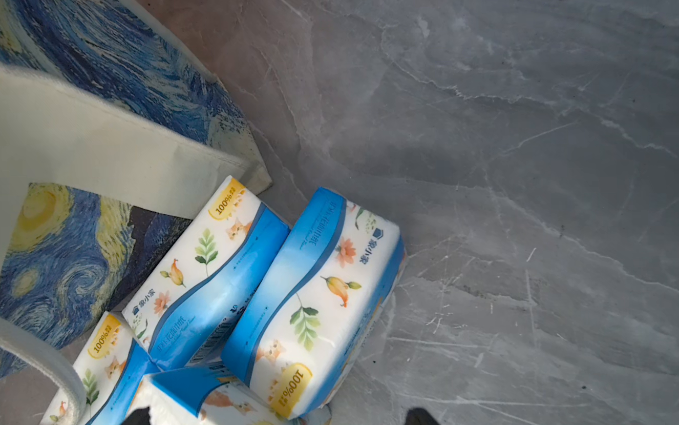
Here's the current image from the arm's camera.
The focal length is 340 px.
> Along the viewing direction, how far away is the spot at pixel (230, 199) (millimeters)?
249mm
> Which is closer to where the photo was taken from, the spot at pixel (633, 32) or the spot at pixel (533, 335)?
The spot at pixel (533, 335)
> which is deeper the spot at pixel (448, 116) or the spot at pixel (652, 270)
The spot at pixel (448, 116)
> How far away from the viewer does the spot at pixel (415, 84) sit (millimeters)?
348mm
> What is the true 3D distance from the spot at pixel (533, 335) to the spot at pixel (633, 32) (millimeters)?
235mm
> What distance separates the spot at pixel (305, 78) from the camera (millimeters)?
377mm
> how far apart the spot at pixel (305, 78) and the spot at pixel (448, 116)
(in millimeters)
149mm
